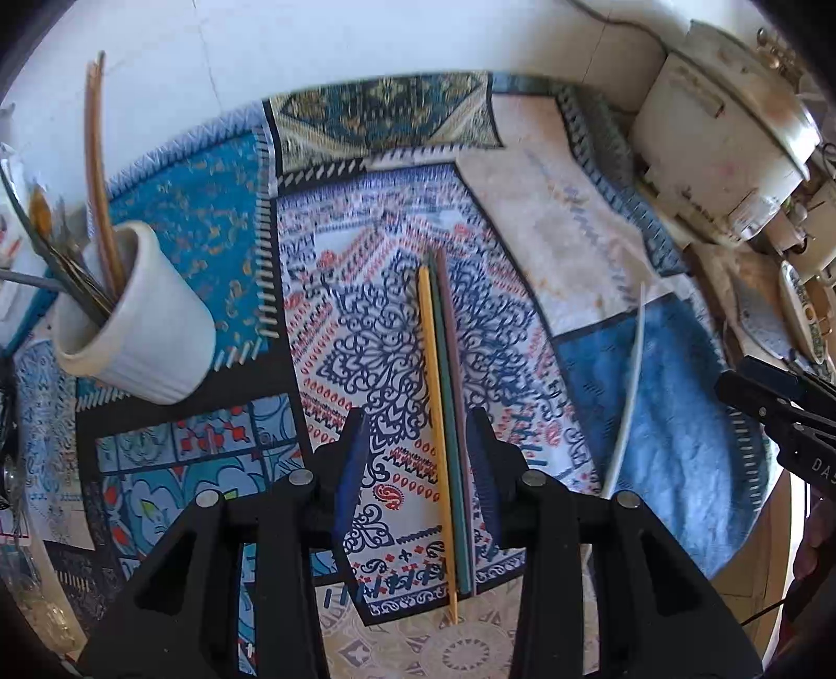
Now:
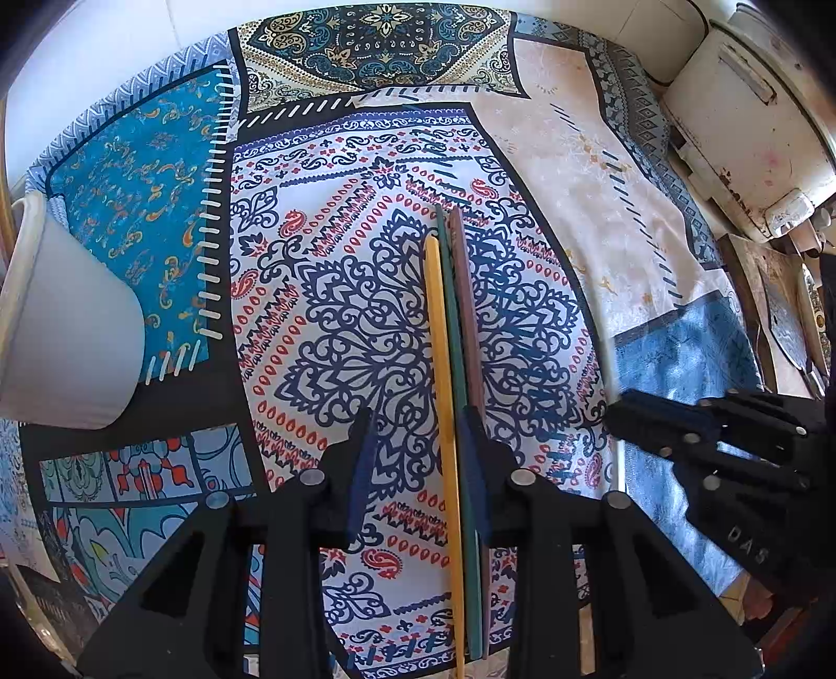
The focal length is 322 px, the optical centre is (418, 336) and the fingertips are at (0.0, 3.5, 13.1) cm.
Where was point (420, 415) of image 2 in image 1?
[416, 386]
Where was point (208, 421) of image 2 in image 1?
[266, 392]
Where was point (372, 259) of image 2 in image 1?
[383, 284]
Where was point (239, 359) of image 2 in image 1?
[291, 350]
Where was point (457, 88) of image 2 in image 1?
[445, 147]
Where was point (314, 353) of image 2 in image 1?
[344, 346]
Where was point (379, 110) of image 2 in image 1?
[385, 171]
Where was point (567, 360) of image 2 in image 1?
[524, 348]
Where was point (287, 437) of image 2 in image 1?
[324, 401]
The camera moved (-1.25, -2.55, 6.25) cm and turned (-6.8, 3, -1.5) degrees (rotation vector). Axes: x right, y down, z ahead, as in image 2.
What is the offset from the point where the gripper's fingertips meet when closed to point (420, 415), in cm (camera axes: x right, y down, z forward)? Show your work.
Match in image 1: (416, 386)
Lens distortion: small
With the camera's turn undone = (416, 386) rotated by (6.8, -3, 1.5) degrees = (398, 347)
Disparity in y = 347 − 415 = -68 px
Pixels from centre = 347 − 336 = 11 px
Depth = (focal length × move down − pixels from centre × move ahead) ÷ disparity = (322 × (-2.55) − 11 × 6.25) ÷ (-68) = (-821.1 − 68.75) ÷ (-68) = -889.85 ÷ (-68) = 13.1 cm
Right of the camera = (x − centre x) × depth ÷ focal length = (420 − 418) × 13.1 ÷ 322 = 0.1 cm
Down from the camera = (y − centre y) × depth ÷ focal length = (415 − 336) × 13.1 ÷ 322 = 3.2 cm
Offset = (right, down, depth) − fingertips = (0.1, 3.2, 13.1) − (0.0, 3.5, 13.1) = (0.1, -0.3, 0.0) cm
If I closed now, would that point be between the fingertips? yes
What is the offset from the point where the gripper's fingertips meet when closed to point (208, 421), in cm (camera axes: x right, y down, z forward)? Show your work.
Match in image 1: (266, 392)
Lens distortion: too large to triangulate
Estimated depth ≈ 11.3 cm
Right of the camera ≈ -9.0 cm
Down from the camera ≈ 3.7 cm
Offset = (right, down, depth) − fingertips = (-9.0, 3.7, 11.3) − (0.0, 3.5, 13.1) = (-9.0, 0.2, -1.8) cm
If I closed now, would that point be between the fingertips? no
